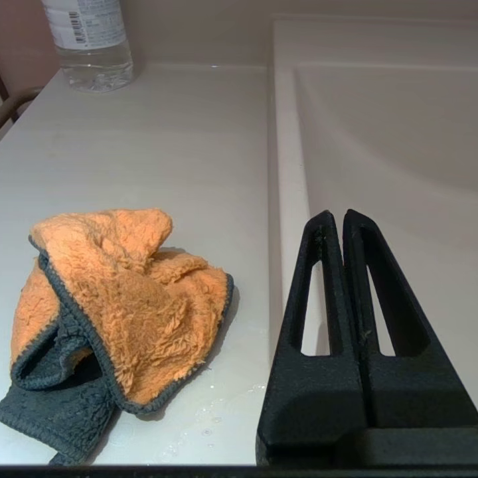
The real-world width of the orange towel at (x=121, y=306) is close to 8.6 cm.
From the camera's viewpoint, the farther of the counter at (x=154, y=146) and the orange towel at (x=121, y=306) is the counter.
